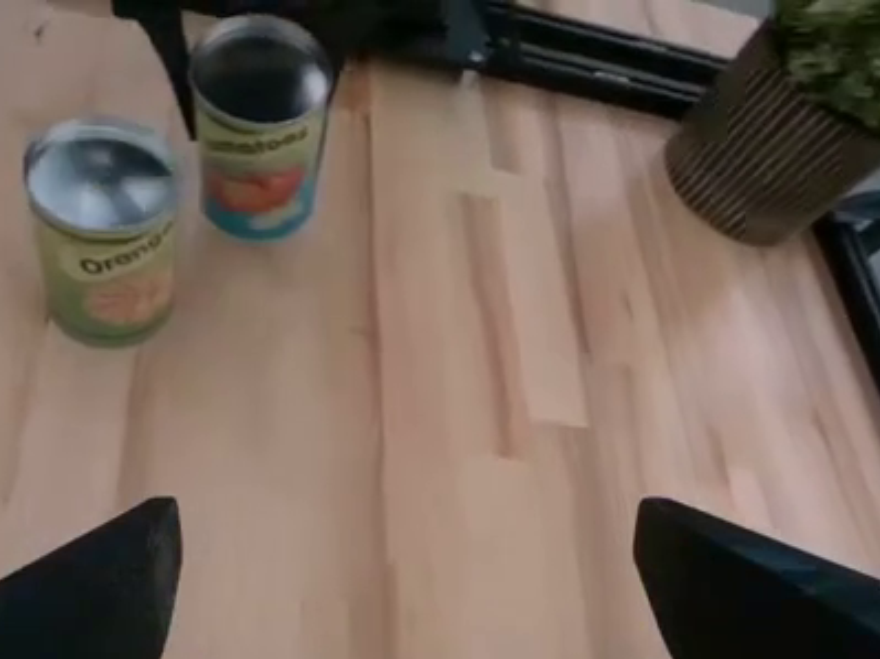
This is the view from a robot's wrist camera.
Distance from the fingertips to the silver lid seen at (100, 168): 26 cm.
